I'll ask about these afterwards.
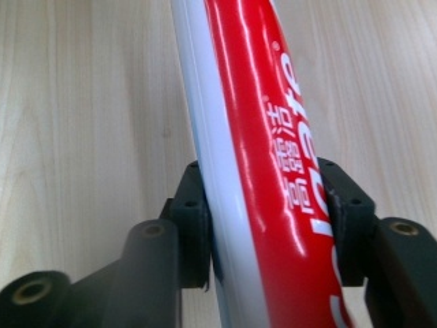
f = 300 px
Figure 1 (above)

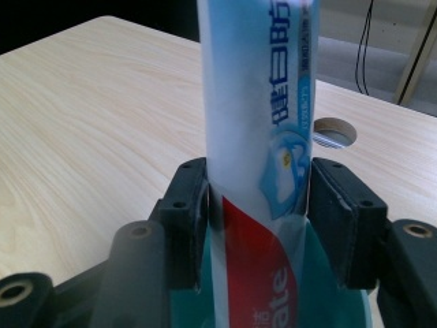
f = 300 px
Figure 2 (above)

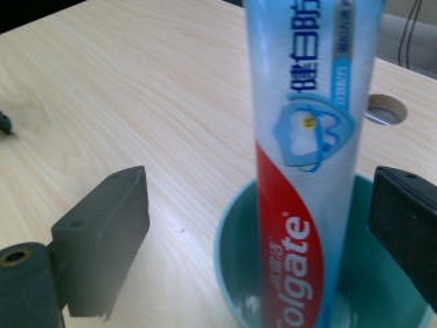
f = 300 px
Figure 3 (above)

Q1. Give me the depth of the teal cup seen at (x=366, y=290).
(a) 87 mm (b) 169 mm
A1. (b) 169 mm

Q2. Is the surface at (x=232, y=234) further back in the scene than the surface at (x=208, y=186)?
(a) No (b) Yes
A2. (a) No

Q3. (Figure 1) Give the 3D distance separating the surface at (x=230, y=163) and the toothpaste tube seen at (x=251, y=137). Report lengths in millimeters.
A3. 9 mm

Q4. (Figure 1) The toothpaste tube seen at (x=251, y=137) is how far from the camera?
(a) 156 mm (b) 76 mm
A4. (b) 76 mm

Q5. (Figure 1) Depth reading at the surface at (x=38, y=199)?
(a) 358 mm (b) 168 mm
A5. (b) 168 mm

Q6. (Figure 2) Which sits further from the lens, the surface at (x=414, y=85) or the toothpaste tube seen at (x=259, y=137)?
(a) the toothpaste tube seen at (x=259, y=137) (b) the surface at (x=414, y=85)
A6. (b) the surface at (x=414, y=85)

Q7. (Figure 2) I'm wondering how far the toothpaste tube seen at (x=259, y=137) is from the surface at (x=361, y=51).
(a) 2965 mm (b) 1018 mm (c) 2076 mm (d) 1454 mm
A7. (d) 1454 mm

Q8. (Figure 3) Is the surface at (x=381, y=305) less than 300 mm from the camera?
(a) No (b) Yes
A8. (b) Yes

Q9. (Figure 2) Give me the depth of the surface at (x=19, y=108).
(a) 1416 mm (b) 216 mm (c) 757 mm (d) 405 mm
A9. (d) 405 mm

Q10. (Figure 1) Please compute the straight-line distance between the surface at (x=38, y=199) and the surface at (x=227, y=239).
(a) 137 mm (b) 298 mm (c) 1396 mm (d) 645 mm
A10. (a) 137 mm

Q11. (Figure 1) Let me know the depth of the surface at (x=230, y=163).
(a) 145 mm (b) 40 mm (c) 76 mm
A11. (c) 76 mm

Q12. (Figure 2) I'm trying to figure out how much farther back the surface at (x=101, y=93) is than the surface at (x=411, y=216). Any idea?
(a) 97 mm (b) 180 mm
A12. (b) 180 mm

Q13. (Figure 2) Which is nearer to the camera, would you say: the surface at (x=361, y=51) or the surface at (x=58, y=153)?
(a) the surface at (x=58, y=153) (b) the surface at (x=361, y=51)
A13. (a) the surface at (x=58, y=153)

